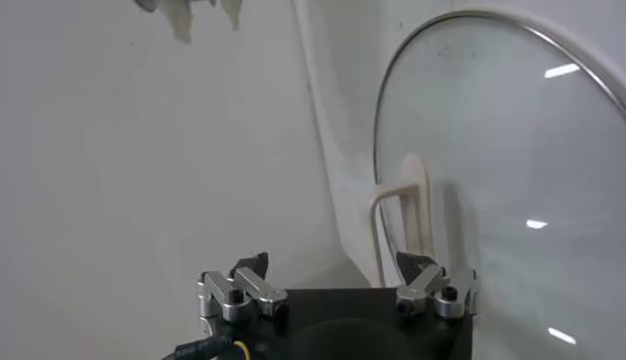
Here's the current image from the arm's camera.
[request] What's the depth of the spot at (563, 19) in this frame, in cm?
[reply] It's about 14.2 cm away.
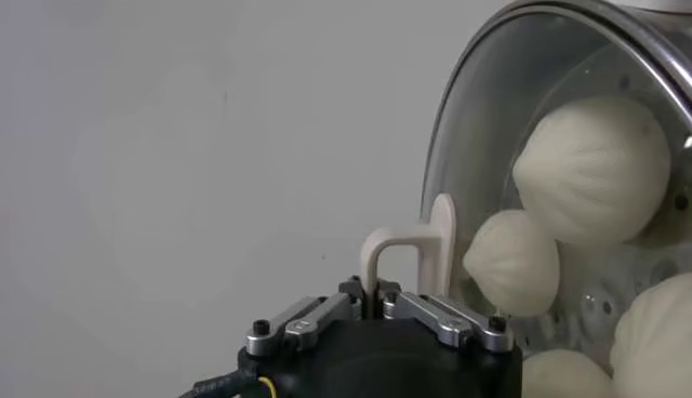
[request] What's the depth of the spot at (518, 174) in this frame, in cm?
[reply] It's about 20.0 cm away.
